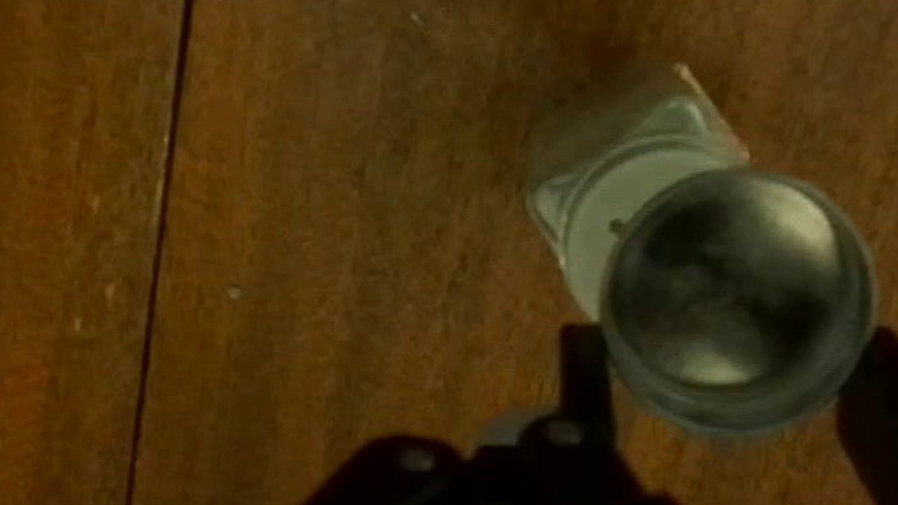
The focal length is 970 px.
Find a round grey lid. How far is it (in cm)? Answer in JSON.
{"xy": [740, 270], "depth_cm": 15.8}
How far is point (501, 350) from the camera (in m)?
0.299
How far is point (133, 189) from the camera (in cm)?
28.3
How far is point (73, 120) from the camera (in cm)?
27.6
